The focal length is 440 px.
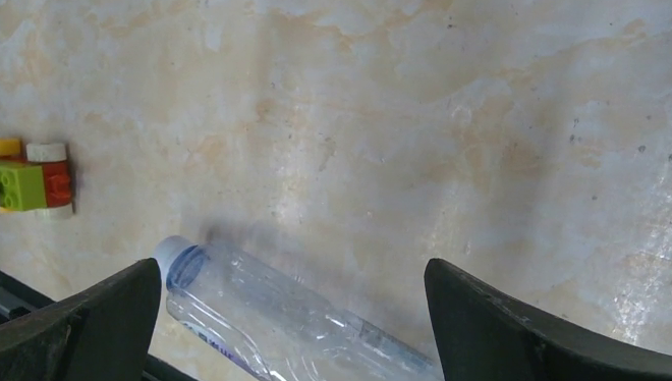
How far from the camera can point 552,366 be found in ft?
0.252

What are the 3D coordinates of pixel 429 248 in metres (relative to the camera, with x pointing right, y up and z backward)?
(0.048, -0.030, -0.231)

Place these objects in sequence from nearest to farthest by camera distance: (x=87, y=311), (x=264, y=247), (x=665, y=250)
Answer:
(x=87, y=311), (x=665, y=250), (x=264, y=247)

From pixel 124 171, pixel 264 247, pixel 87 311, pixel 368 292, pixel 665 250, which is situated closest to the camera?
pixel 87 311

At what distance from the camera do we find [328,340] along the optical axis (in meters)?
0.266

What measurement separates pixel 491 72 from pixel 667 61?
63 millimetres

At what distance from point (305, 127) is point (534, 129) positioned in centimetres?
11.5

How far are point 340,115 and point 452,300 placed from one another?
138 millimetres

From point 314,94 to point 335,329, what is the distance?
138 mm

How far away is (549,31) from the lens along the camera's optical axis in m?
0.193

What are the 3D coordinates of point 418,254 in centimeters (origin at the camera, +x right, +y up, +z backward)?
(4.3, -3.3, -23.3)

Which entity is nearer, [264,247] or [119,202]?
[264,247]

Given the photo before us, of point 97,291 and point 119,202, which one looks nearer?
point 97,291

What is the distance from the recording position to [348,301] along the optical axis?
25.5 centimetres

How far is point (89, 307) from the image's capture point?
93 mm

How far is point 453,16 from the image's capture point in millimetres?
208

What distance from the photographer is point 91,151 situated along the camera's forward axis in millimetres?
328

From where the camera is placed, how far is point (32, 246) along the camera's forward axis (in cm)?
38.7

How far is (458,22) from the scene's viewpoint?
0.207m

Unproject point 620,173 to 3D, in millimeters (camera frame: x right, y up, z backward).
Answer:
(118, 7, -191)

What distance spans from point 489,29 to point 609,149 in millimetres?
72

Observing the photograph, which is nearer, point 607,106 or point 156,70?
point 607,106

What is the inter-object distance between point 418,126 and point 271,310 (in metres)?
0.148
